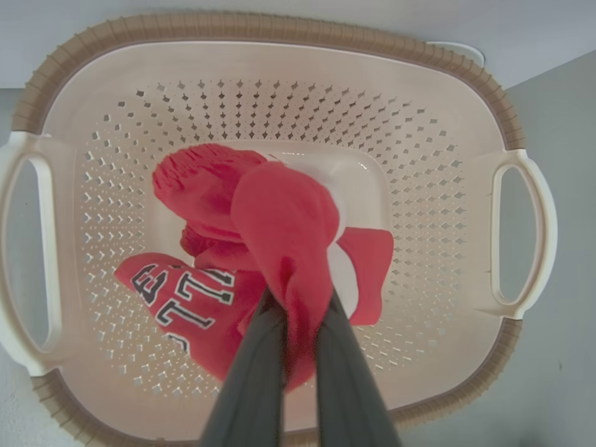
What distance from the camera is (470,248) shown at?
7.84 inches

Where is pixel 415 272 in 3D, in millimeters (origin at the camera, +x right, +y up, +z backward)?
(92, -39, -233)

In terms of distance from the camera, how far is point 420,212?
9.18 inches

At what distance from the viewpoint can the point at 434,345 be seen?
0.680 ft

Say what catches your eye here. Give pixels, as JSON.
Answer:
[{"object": "red garment", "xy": [287, 218]}]

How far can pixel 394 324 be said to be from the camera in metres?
0.230

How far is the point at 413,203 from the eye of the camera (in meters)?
0.237

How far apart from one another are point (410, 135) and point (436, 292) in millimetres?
119

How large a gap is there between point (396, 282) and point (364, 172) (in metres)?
0.104

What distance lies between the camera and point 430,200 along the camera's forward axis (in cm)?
22.6

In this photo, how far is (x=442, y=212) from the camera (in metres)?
0.218

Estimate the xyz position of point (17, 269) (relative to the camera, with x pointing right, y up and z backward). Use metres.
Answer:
(-0.192, -0.031, -0.199)

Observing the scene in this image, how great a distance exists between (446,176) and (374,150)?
0.067 metres

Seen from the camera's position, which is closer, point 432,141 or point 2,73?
point 2,73

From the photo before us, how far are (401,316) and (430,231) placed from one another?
0.228 feet

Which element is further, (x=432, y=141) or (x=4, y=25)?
(x=432, y=141)

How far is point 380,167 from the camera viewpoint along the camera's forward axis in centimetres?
26.4
